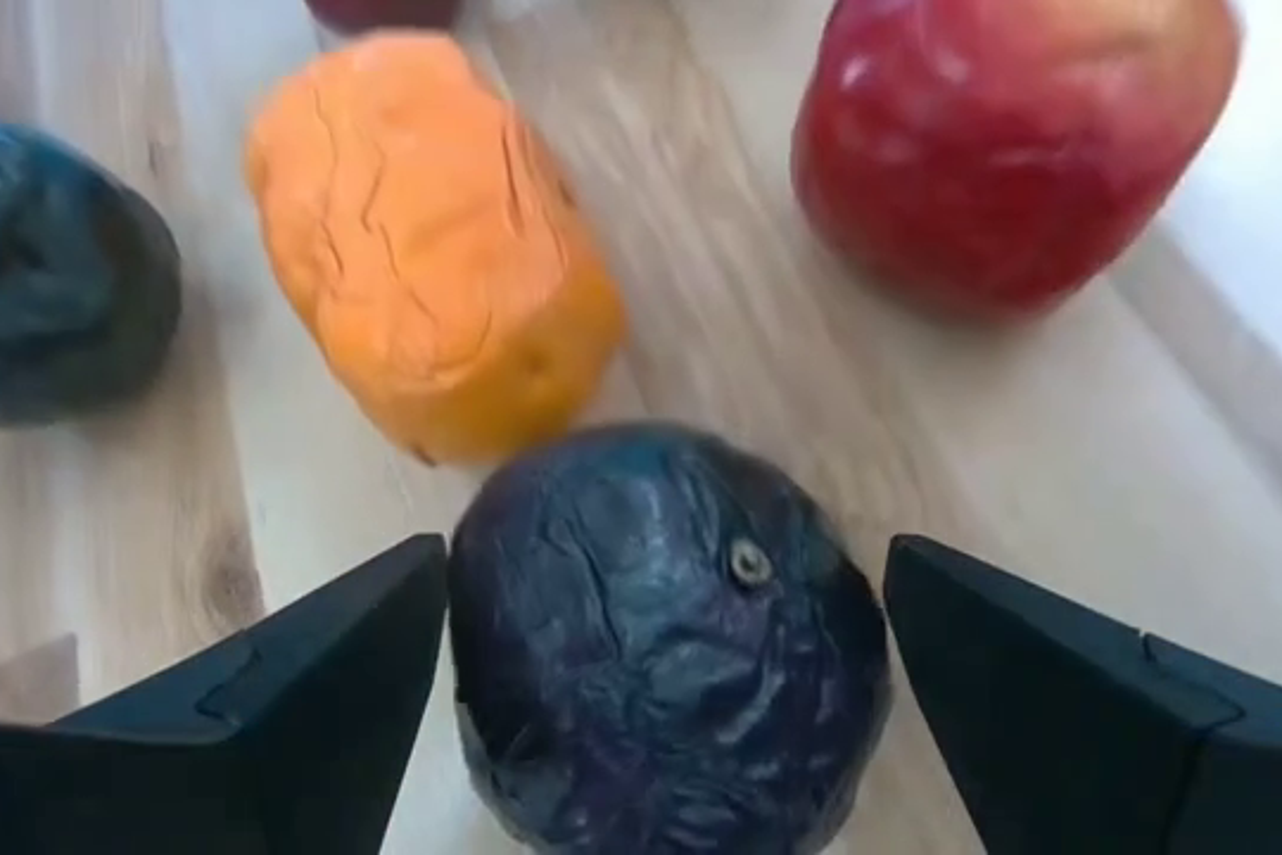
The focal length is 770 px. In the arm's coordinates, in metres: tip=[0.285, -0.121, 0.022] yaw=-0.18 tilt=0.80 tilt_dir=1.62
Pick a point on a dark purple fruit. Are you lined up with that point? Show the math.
Dark purple fruit: pixel (665, 692)
Where the gripper would land if it went straight down: (681, 569)
Offset right in the picture ≈ -0.001 m
Offset up in the picture ≈ -0.018 m
Picture right, in the arm's axes = (cos(yaw), sin(yaw)) = (cos(-0.18), sin(-0.18)) = (0.984, -0.179)
Picture up, in the arm's axes = (-sin(yaw), cos(yaw)) = (0.179, 0.984)
Move = offset right × picture right + offset up × picture up = -0.001 × (0.984, -0.179) + (-0.018) × (0.179, 0.984) = (-0.004, -0.018) m
Target = tip + move = (0.285, -0.121) + (-0.004, -0.018) = (0.281, -0.139) m
Length of the move = √((-0.004)² + (-0.018)²) = 0.018 m
Lined up (within 0.02 m)? 0.018 < 0.02, so yes
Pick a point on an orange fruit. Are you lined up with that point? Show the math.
Orange fruit: pixel (428, 238)
Where the gripper would land if it went straight down: (681, 569)
Offset right in the picture ≈ -0.036 m
Offset up in the picture ≈ 0.050 m
Picture right, in the arm's axes = (cos(yaw), sin(yaw)) = (cos(-0.18), sin(-0.18)) = (0.984, -0.179)
Picture up, in the arm's axes = (-sin(yaw), cos(yaw)) = (0.179, 0.984)
Move = offset right × picture right + offset up × picture up = -0.036 × (0.984, -0.179) + 0.050 × (0.179, 0.984) = (-0.026, 0.056) m
Target = tip + move = (0.285, -0.121) + (-0.026, 0.056) = (0.259, -0.065) m
Length of the move = √((-0.026)² + 0.056²) = 0.062 m
Lined up (within 0.02 m)? 0.062 ≥ 0.02, so no
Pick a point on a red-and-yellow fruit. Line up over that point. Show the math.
Red-and-yellow fruit: pixel (998, 129)
Where the gripper would land if it went straight down: (681, 569)
Offset right in the picture ≈ 0.048 m
Offset up in the picture ≈ 0.050 m
Picture right, in the arm's axes = (cos(yaw), sin(yaw)) = (cos(-0.18), sin(-0.18)) = (0.984, -0.179)
Picture up, in the arm's axes = (-sin(yaw), cos(yaw)) = (0.179, 0.984)
Move = offset right × picture right + offset up × picture up = 0.048 × (0.984, -0.179) + 0.050 × (0.179, 0.984) = (0.056, 0.041) m
Target = tip + move = (0.285, -0.121) + (0.056, 0.041) = (0.341, -0.080) m
Length of the move = √(0.056² + 0.041²) = 0.069 m
Lined up before moving (within 0.02 m)? 0.069 ≥ 0.02, so no
